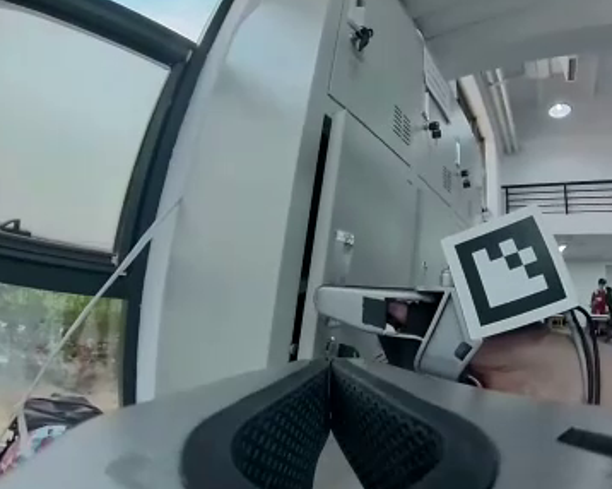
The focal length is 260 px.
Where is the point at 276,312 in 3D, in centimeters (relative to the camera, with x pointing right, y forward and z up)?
(-3.0, 25.8, -6.9)

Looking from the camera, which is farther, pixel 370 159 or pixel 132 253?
pixel 132 253

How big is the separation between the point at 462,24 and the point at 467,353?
84.09 inches

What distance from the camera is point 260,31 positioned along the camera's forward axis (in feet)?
1.514

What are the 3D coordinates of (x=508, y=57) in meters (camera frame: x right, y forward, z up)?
(1.288, 1.141, 1.201)

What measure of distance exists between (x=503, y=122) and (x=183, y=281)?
21.771ft

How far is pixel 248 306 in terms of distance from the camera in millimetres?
289

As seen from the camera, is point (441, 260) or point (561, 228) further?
point (561, 228)

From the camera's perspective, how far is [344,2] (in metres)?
0.321

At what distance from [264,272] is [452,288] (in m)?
0.189

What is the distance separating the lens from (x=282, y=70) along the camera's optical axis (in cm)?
33.9

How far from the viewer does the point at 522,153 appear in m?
4.660

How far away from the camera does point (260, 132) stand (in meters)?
0.345

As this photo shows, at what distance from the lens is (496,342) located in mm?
129

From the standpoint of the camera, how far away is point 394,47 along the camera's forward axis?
0.432 meters

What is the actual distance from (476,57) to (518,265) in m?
1.938

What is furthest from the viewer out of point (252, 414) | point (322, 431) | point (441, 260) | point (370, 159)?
point (441, 260)

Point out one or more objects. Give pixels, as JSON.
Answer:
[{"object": "mezzanine railing", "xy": [609, 202]}]
